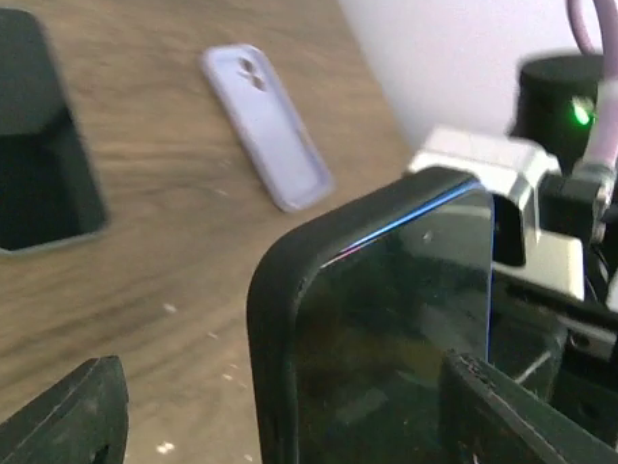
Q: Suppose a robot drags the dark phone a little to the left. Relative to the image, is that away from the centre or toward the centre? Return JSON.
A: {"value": "away from the centre"}
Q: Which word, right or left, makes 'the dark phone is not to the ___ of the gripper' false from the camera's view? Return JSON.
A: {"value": "left"}
